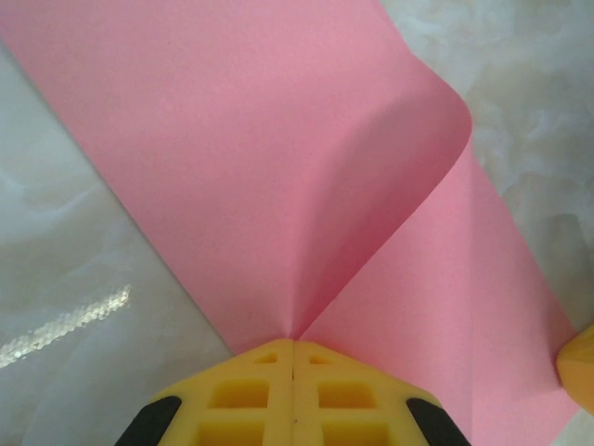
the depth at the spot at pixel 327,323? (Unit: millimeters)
Around 99 mm.

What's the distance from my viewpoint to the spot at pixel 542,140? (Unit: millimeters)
Around 127 mm.

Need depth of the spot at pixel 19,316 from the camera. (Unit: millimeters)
Around 81 mm.

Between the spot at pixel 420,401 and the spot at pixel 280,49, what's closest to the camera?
The spot at pixel 420,401.

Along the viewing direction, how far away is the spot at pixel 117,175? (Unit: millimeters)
Around 87 mm.

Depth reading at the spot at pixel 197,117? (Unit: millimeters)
Around 92 mm.

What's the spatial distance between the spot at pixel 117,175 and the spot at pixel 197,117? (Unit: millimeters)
Around 24 mm.

